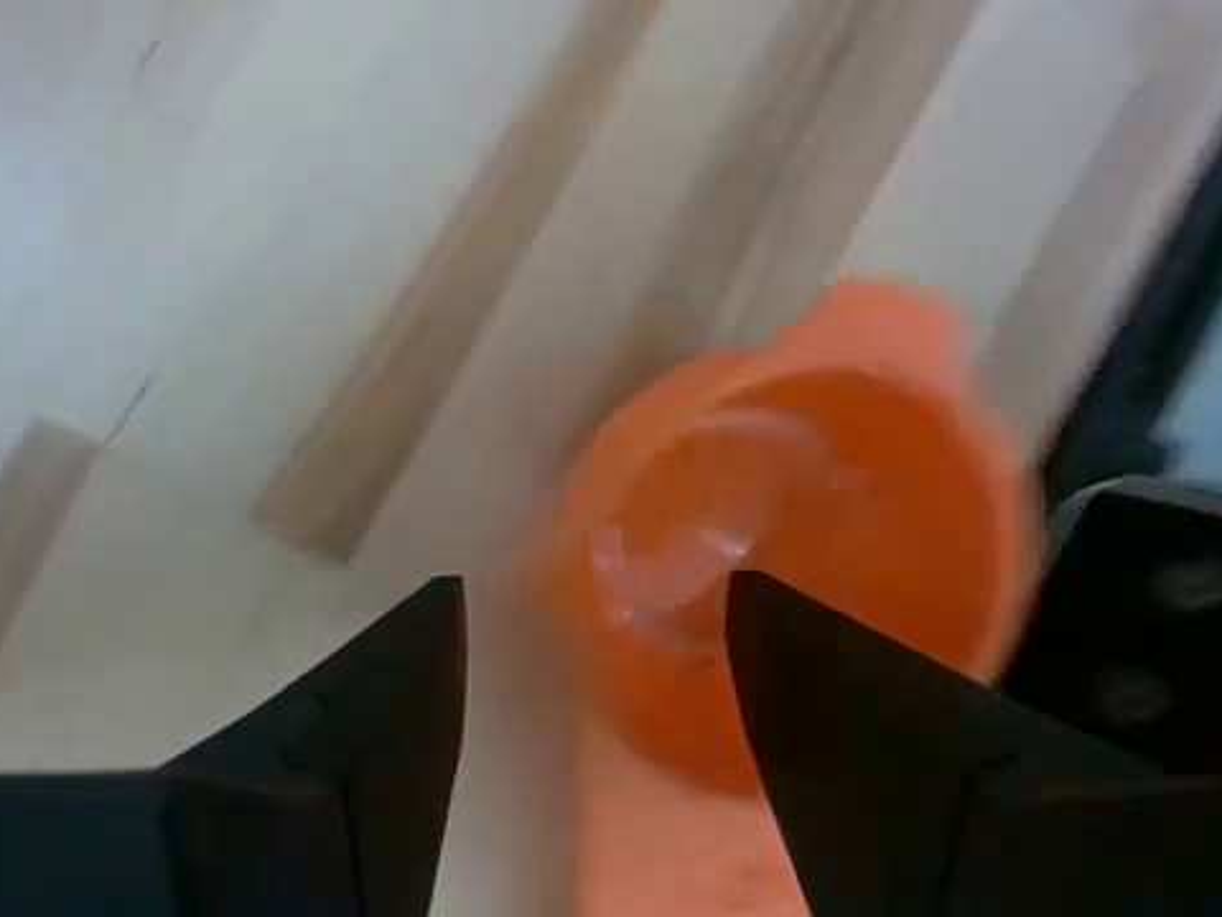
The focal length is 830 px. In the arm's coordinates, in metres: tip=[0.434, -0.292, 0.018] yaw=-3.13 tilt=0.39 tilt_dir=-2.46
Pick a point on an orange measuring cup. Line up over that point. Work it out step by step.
Orange measuring cup: at (808, 462)
Where the gripper would land: (582, 601)
Error right in the image ≈ 0.033 m
Error up in the image ≈ 0.020 m
Image right, in the arm's axes = (cos(yaw), sin(yaw)) = (cos(-3.13), sin(-3.13)) = (-1.000, -0.012)
Image up, in the arm's axes = (-sin(yaw), cos(yaw)) = (0.012, -1.000)
Move = error right × image right + error up × image up = 0.033 × (-1.000, -0.012) + 0.020 × (0.012, -1.000) = (-0.033, -0.020) m
Target = tip + move = (0.434, -0.292) + (-0.033, -0.020) = (0.401, -0.312) m
Length of the move = √((-0.033)² + (-0.020)²) = 0.039 m
Lined up to begin with (within 0.02 m)? 0.039 ≥ 0.02, so no
